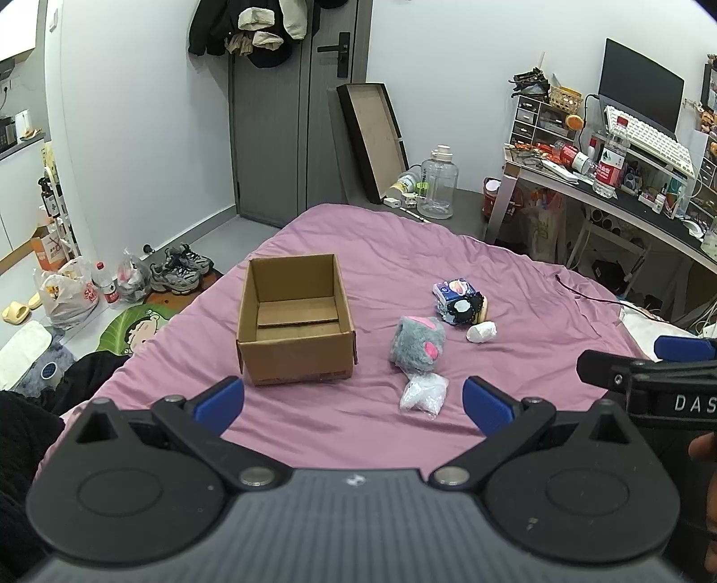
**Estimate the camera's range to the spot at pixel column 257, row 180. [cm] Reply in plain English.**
In this image, the depth of the spot at pixel column 257, row 180 is roughly 173.5 centimetres.

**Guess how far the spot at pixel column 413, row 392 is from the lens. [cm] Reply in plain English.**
The range from the camera to the spot at pixel column 413, row 392 is 43.3 centimetres.

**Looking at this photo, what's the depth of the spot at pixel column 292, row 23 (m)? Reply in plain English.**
In camera coordinates, the spot at pixel column 292, row 23 has a depth of 1.009 metres.

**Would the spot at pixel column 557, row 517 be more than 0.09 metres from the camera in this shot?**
Nope.

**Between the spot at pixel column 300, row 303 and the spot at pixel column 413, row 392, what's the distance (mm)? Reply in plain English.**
The vector from the spot at pixel column 300, row 303 to the spot at pixel column 413, row 392 has a length of 280 millimetres.

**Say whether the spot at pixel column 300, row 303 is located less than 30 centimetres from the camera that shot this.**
Nope.

